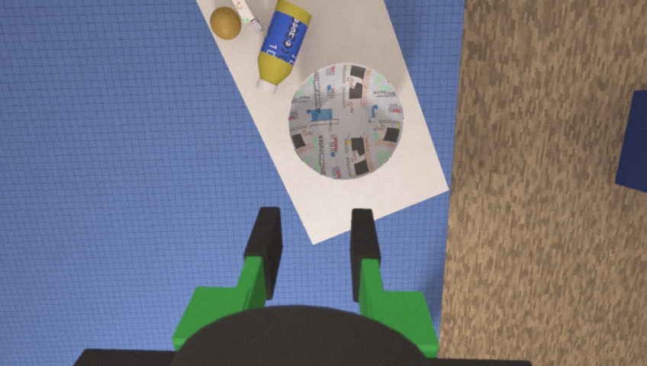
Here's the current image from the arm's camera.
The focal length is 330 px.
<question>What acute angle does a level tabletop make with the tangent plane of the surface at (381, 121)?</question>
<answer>About 51°</answer>
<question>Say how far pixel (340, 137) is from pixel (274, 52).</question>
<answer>About 16.2 centimeters</answer>
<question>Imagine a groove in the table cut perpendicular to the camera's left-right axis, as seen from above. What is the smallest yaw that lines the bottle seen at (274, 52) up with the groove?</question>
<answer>About 25°</answer>
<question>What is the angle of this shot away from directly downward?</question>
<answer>About 15°</answer>
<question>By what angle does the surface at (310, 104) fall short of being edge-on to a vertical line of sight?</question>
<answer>About 42°</answer>
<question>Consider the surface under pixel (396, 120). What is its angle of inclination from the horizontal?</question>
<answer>About 76°</answer>
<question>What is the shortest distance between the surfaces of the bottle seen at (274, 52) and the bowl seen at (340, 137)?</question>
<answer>About 3.3 centimeters</answer>
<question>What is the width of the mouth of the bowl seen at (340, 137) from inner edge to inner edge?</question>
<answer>About 15.6 centimeters</answer>
